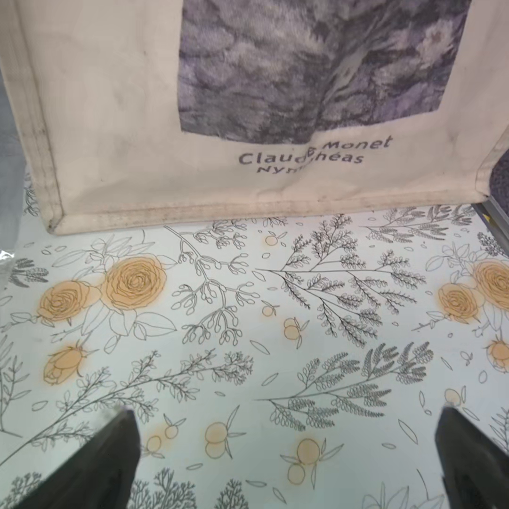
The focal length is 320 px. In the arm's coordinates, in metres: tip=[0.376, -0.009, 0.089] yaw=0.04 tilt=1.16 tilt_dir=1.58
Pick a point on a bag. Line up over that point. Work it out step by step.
Bag: at (214, 89)
Spot straight below the gripper: (271, 466)
Gap right in the picture ≈ -0.039 m
Gap up in the picture ≈ 0.140 m
Picture right, in the arm's axes = (cos(yaw), sin(yaw)) = (cos(0.04), sin(0.04)) = (0.999, 0.040)
Picture up, in the arm's axes = (-sin(yaw), cos(yaw)) = (-0.040, 0.999)
Move = gap right × picture right + gap up × picture up = -0.039 × (0.999, 0.040) + 0.140 × (-0.040, 0.999) = (-0.045, 0.138) m
New position = tip + move = (0.376, -0.009) + (-0.045, 0.138) = (0.331, 0.129) m
Length of the move = √((-0.045)² + 0.138²) = 0.145 m
Already lined up (within 0.02 m)? 0.145 ≥ 0.02, so no
